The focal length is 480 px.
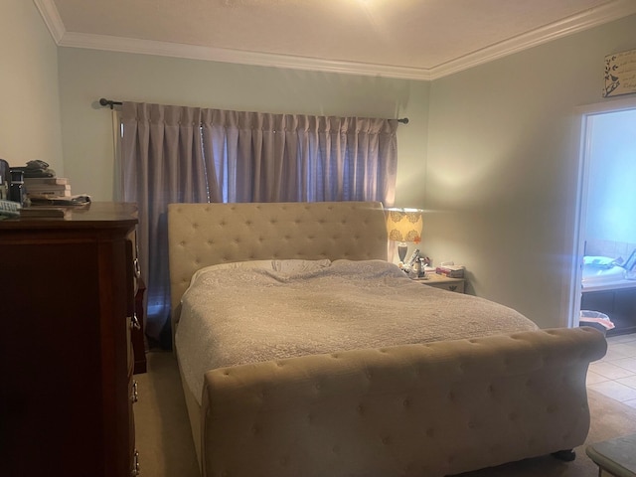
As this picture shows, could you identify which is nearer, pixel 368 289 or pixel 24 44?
pixel 24 44

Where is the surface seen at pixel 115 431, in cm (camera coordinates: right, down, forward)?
(-53, 50, 125)

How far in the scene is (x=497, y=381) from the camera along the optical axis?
83.4 inches

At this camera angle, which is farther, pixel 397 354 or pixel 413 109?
pixel 413 109

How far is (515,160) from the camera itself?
3699mm

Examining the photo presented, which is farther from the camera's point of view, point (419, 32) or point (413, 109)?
point (413, 109)

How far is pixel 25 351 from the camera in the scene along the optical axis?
1.17 metres

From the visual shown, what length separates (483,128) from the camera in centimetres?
401

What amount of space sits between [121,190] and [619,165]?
4.78 m

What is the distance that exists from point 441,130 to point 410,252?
1.21 metres

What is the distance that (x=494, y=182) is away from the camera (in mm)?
3891

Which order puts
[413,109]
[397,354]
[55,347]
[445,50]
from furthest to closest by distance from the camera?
[413,109] → [445,50] → [397,354] → [55,347]

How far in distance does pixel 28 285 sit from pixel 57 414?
1.10 ft

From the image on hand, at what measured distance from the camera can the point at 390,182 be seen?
4500mm

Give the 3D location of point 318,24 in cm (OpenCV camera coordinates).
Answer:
(0, -144, 321)

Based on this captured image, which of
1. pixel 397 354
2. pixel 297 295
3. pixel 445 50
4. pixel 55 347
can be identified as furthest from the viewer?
pixel 445 50

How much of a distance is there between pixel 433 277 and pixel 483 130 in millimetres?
1311

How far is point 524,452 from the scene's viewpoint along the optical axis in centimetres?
221

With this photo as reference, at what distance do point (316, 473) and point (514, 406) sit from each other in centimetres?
96

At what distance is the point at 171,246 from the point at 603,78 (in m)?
3.18

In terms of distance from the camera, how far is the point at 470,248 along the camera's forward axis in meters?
4.17

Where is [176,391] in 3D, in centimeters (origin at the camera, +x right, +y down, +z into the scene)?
(-93, 100, 314)

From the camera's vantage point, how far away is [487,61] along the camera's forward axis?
12.8 feet
